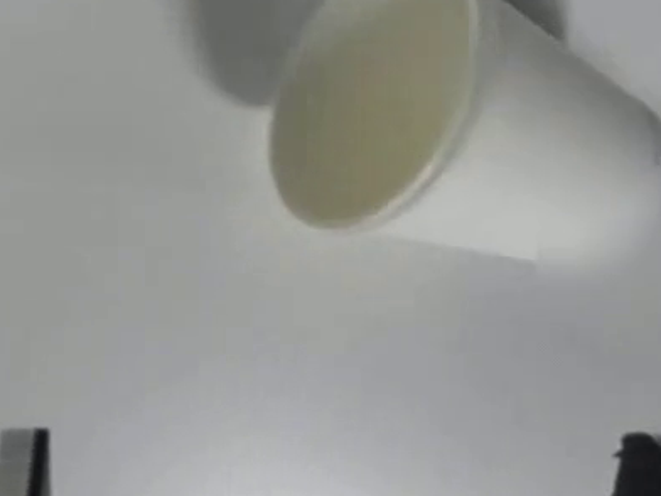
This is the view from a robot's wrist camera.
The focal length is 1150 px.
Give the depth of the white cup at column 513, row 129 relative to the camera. I'd estimate 0.309 meters.
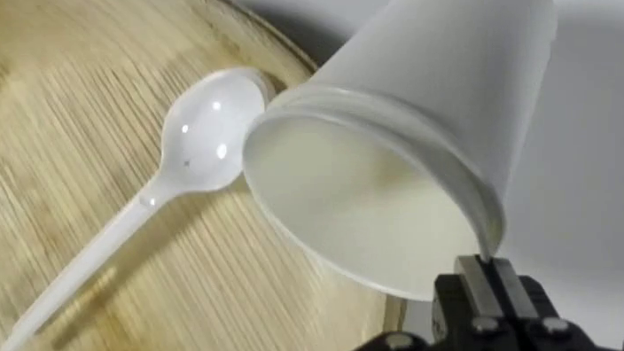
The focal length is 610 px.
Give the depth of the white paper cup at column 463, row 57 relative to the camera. I'd estimate 0.171 meters.
